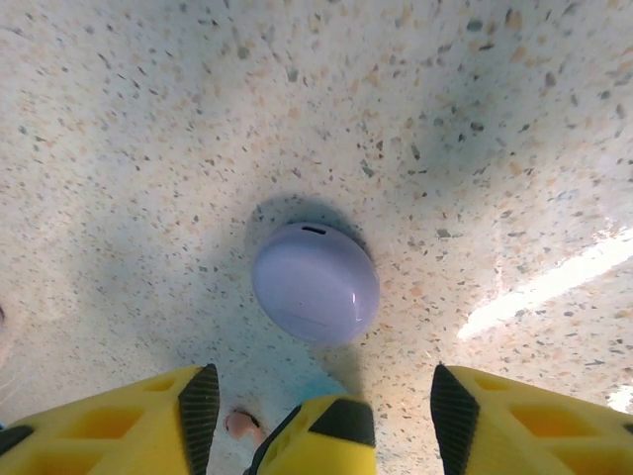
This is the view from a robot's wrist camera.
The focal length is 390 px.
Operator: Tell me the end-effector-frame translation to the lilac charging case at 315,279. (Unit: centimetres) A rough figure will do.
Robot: left by 0 centimetres, up by 0 centimetres and forward by 4 centimetres
